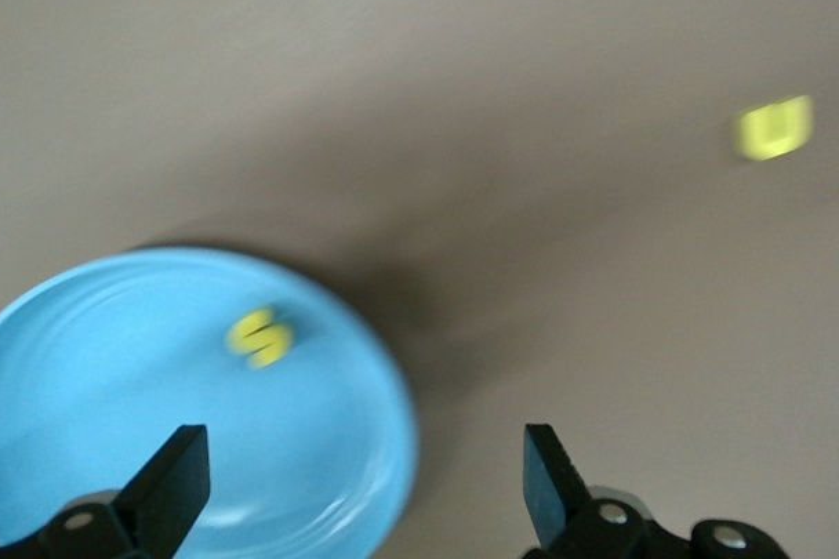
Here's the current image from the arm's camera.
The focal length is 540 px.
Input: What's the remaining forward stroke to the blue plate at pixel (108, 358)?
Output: 7.5 centimeters.
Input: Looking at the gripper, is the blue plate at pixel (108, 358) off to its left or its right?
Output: Left.
